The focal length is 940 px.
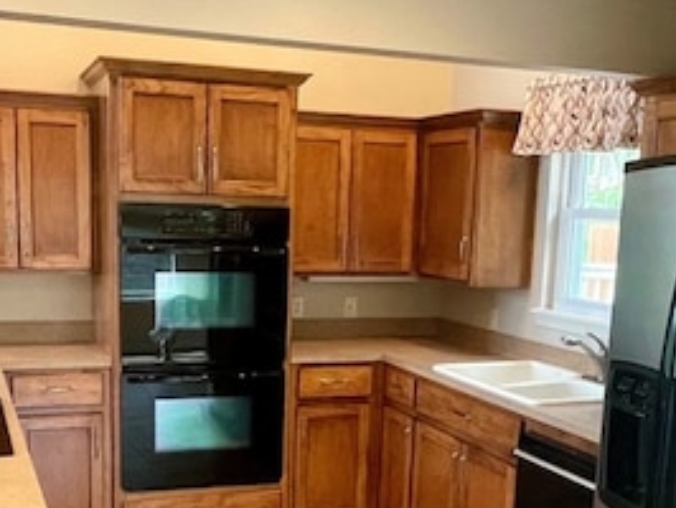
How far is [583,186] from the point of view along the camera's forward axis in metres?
4.35

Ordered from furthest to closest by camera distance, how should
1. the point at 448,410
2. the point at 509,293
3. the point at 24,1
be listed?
the point at 509,293 → the point at 448,410 → the point at 24,1

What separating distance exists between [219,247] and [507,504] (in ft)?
5.42

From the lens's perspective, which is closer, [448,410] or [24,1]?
[24,1]

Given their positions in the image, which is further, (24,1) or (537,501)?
(537,501)

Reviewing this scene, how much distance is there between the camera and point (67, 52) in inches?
176

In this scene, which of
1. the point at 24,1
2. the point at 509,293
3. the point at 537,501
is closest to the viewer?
the point at 24,1

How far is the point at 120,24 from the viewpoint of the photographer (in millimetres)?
2788

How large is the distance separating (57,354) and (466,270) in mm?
1925

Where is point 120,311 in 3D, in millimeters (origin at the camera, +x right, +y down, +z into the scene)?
(-928, 249, 4008)

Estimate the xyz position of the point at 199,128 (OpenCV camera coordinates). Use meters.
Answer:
(-0.59, -0.52, 4.09)

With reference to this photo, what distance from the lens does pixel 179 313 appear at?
13.5 ft

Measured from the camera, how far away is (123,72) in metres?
3.97

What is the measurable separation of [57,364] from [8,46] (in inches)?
58.6

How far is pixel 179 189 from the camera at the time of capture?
4.07m

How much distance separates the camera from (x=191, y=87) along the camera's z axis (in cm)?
408

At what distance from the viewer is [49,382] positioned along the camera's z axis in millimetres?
3921

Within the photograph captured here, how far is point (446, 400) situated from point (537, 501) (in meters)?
0.78

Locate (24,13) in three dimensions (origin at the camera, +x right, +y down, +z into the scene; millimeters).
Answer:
(-863, -647, 2692)

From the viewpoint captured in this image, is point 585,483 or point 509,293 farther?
point 509,293

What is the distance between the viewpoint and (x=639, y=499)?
2.35 m

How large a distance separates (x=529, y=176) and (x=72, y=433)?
7.85ft

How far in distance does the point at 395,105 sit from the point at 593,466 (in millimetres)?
2688
